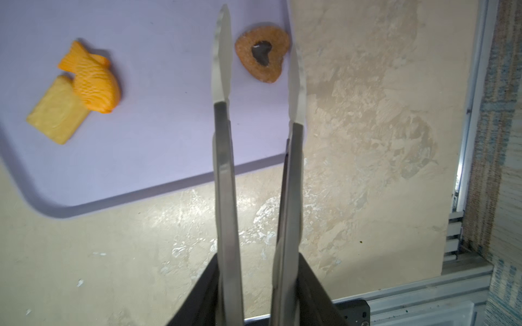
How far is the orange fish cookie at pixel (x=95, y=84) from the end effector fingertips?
20.5 centimetres, roughly.
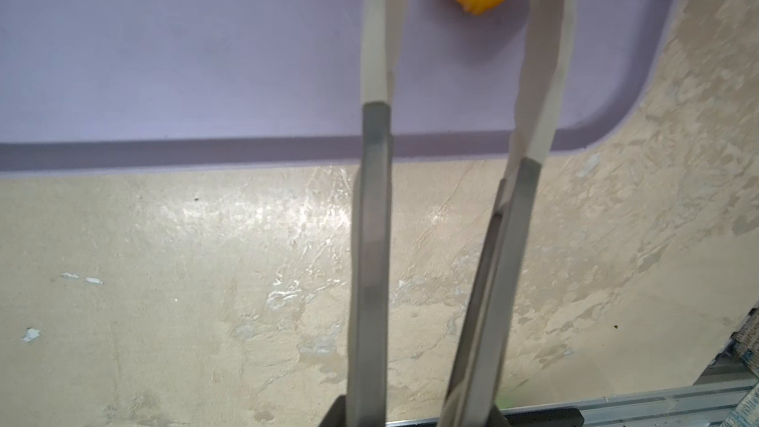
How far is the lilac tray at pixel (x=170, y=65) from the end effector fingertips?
15.3 centimetres, roughly.
